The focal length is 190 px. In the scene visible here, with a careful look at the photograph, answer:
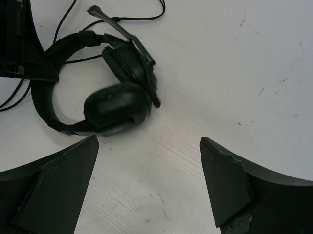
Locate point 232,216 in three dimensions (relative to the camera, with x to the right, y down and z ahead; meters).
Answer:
(0.035, 0.045, 0.087)

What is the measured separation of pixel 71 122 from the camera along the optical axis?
0.30m

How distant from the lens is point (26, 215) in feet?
0.23

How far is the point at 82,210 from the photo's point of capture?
26.4 centimetres

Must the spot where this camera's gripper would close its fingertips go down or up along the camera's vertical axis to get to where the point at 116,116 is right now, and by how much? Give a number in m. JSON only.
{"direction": "up", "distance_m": 0.020}

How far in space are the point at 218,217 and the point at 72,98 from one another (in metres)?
0.28

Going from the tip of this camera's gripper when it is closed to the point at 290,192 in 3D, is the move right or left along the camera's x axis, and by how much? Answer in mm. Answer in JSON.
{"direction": "right", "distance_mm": 42}

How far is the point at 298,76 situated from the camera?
308 mm

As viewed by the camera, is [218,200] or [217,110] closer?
[218,200]

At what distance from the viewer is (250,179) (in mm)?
73

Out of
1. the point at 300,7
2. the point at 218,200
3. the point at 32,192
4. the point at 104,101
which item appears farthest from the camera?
the point at 300,7

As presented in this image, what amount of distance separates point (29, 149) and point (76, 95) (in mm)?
107

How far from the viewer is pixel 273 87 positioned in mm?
304

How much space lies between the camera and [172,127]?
0.956 ft

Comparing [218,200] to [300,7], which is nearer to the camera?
[218,200]

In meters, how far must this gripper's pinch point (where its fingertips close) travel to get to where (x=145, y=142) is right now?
0.14

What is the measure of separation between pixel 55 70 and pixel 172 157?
227mm

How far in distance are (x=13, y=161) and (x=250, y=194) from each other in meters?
0.33

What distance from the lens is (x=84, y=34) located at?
289mm

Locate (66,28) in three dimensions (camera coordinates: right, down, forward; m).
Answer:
(-0.162, -0.165, 0.341)

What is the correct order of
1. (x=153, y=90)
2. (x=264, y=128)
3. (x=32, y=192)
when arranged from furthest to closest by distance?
(x=264, y=128) → (x=153, y=90) → (x=32, y=192)

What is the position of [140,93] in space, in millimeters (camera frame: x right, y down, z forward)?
(-20, -33, 237)

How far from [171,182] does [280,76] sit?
9.60 inches

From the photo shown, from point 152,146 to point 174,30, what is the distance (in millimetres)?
205

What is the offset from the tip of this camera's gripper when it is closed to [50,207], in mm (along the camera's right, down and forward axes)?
(-41, 23, -64)

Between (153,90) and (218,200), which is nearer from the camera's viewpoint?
(218,200)

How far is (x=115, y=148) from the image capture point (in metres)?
0.28
